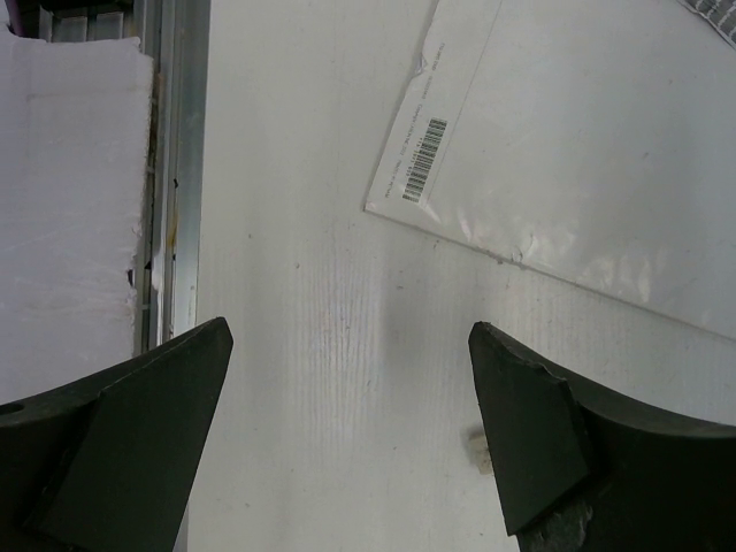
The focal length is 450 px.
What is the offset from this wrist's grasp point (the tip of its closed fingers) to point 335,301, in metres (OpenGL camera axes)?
(-0.014, 0.005, -0.129)

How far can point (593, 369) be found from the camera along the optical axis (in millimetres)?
249

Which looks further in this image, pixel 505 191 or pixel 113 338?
pixel 113 338

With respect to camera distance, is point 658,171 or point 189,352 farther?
point 658,171

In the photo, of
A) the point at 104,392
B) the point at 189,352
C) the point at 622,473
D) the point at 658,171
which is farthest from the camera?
the point at 658,171

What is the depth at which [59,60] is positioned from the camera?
1.072 feet

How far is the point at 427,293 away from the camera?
0.881 feet

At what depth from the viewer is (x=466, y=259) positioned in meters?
0.27

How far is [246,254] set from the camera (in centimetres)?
29.1

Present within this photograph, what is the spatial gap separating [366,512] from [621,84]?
28.6 centimetres

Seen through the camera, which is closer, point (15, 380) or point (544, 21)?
point (544, 21)

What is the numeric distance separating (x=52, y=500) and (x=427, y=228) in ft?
0.74

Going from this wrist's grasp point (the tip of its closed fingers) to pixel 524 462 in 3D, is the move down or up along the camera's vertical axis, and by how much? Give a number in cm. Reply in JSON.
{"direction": "down", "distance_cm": 2.4}

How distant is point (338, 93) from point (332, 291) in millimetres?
125

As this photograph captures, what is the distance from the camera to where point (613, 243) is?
0.25 metres

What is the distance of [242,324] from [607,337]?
21.8 cm

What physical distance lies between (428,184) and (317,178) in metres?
0.07

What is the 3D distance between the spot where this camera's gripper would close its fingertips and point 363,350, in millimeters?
127

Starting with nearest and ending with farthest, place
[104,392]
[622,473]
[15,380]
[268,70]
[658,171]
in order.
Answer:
[622,473], [104,392], [658,171], [268,70], [15,380]

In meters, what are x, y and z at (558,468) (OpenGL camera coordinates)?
(0.036, -0.035, -0.084)

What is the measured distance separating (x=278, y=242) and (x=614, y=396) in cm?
23.1

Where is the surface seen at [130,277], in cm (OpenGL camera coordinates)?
(-16.2, 0.3, -30.4)

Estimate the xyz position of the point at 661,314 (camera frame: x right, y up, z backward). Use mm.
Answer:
(160, -17, -243)

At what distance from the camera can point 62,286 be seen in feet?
1.03

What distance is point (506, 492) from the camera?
115 millimetres

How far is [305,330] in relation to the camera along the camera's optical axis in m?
0.28

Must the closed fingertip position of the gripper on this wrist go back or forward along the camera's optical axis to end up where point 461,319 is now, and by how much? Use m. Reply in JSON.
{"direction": "forward", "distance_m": 0.115}
